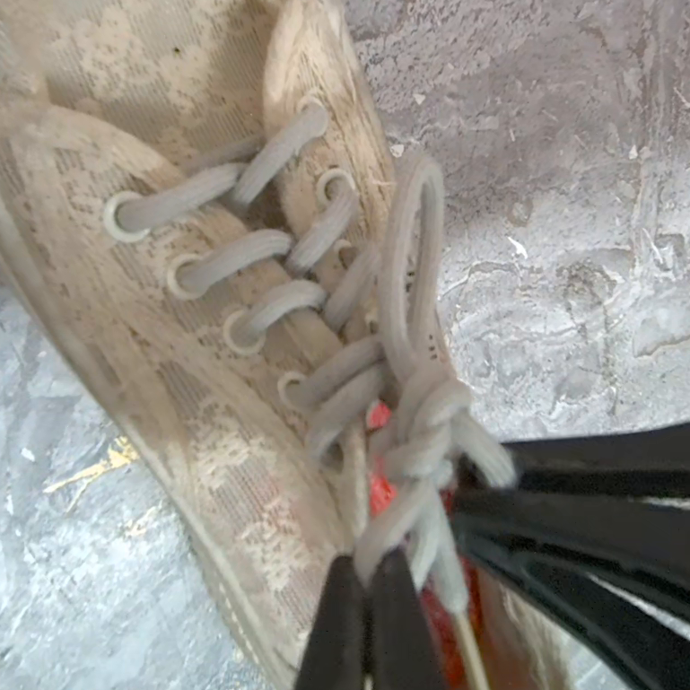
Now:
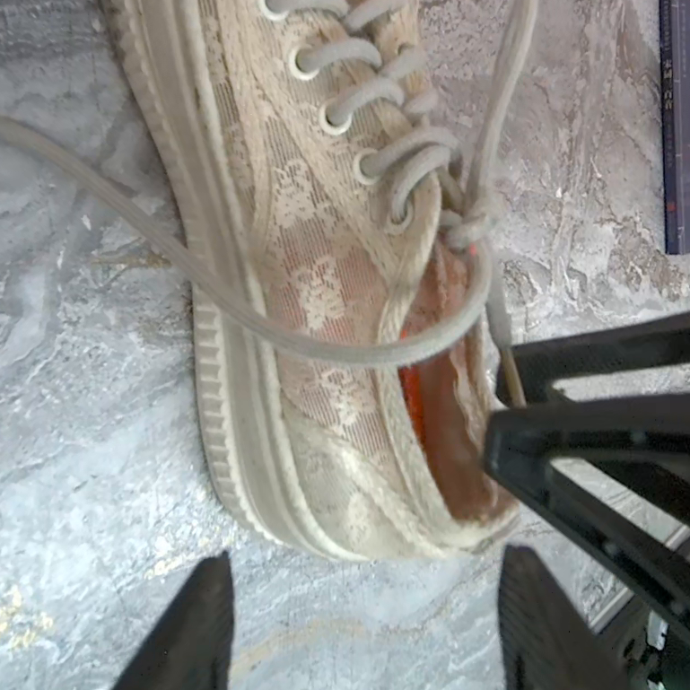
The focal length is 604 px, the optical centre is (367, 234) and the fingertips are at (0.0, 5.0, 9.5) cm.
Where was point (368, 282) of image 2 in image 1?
[327, 524]
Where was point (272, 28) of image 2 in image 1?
[134, 253]
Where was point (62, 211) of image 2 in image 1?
out of view
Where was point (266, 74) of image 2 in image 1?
[140, 314]
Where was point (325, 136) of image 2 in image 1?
[238, 360]
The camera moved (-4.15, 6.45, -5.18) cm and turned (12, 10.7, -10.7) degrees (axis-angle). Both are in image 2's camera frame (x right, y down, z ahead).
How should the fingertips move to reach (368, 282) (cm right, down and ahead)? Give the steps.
Same point in image 1: (327, 524)
Lens distortion: small
Without the rotation = (327, 524) rotated by (-12, -10.7, 10.7) degrees = (120, 690)
Parallax in y = 690 − 282 = 408 px
Pixels from centre = 690 − 234 = 456 px
Depth = (focal length × move down − pixels from centre × move ahead) ÷ parallax = (604 × 6.45 − 456 × (-5.18)) ÷ 408 = (3895.8 − (-2362.08)) ÷ 408 = 6257.88 ÷ 408 = 15.3 cm
Right of the camera = (x − centre x) × depth ÷ focal length = (368 − 367) × 15.3 ÷ 604 = 0.0 cm
Down from the camera = (y − centre y) × depth ÷ focal length = (282 − 234) × 15.3 ÷ 604 = 1.2 cm
From the fingertips = (right, down, depth) − fingertips = (0.0, 1.2, 15.3) − (0.0, 5.0, 9.5) = (0.0, -3.8, 5.8) cm
Would the fingertips close on that exact spot? no
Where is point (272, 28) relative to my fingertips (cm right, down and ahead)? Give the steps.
Same point in image 1: (134, 253)
Lens distortion: small
Without the rotation = (134, 253) rotated by (-12, -10.7, 10.7) degrees = (-26, 329)
Parallax in y = 329 − 28 = 301 px
Pixels from centre = 329 − 234 = 95 px
Depth = (focal length × move down − pixels from centre × move ahead) ÷ parallax = (604 × 6.45 − 95 × (-5.18)) ÷ 301 = (3895.8 − (-492.1)) ÷ 301 = 4387.9 ÷ 301 = 14.6 cm
Right of the camera ≈ -2.3 cm
Down from the camera ≈ -4.7 cm
From the fingertips = (right, down, depth) − fingertips = (-2.3, -4.7, 14.6) − (0.0, 5.0, 9.5) = (-2.3, -9.7, 5.1) cm
Would the fingertips close on that exact spot? no
